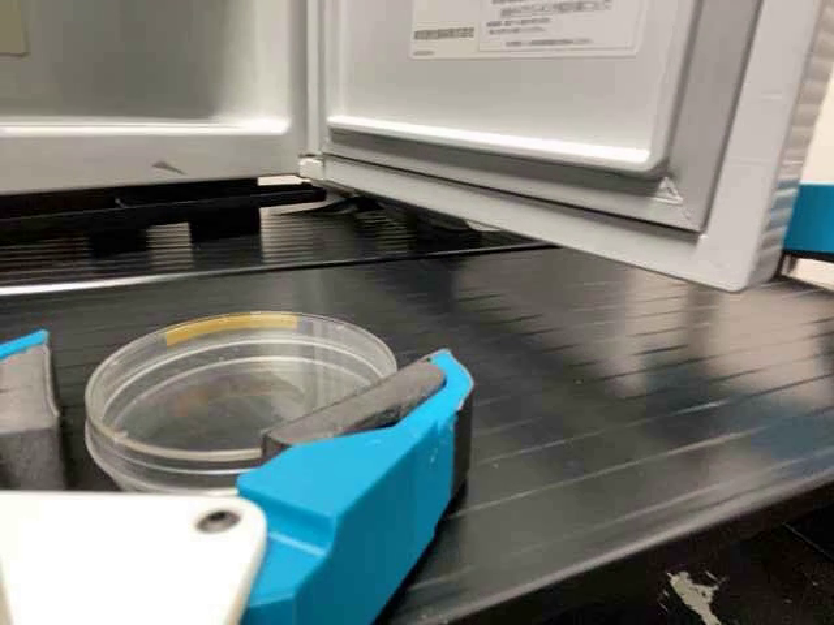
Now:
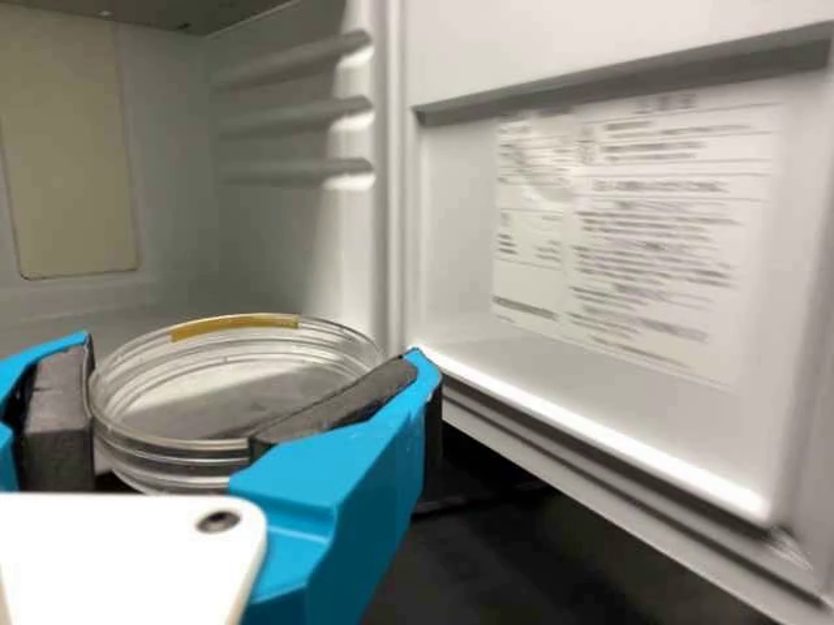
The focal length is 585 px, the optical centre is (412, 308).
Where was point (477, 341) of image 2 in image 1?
[398, 90]
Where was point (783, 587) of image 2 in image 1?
[657, 231]
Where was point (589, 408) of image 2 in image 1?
[500, 122]
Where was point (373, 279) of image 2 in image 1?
[292, 41]
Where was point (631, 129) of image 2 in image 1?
out of view
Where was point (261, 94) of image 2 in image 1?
out of view
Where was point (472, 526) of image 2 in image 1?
[387, 266]
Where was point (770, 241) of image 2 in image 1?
out of view
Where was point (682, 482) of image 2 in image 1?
[576, 156]
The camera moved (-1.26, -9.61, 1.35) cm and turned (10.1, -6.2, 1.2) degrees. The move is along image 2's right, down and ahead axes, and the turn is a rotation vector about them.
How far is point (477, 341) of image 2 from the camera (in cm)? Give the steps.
Match in image 1: (398, 90)
Lens distortion: small
Corrected for the turn = (398, 90) rotated by (-10.1, 6.2, -1.2) degrees = (457, 201)
Shift in y = 201 − 341 = -140 px
Pixels from centre = 201 − 308 = -107 px
Depth = (focal length × move down − pixels from centre × move ahead) ÷ shift = (585 × (-9.61) − (-107) × 1.35) ÷ (-140) = (-5621.85 − (-144.45)) ÷ (-140) = -5477.4 ÷ (-140) = 39.1 cm
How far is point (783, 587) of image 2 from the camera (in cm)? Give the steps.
Match in image 1: (657, 231)
Lens distortion: small
Corrected for the turn = (657, 231) rotated by (-10.1, 6.2, -1.2) degrees = (732, 327)
Shift in y = 327 − 587 = -260 px
Pixels from centre = 327 − 308 = 19 px
Depth = (focal length × move down − pixels from centre × move ahead) ÷ shift = (585 × (-9.61) − 19 × 1.35) ÷ (-260) = (-5621.85 − 25.65) ÷ (-260) = -5647.5 ÷ (-260) = 21.7 cm
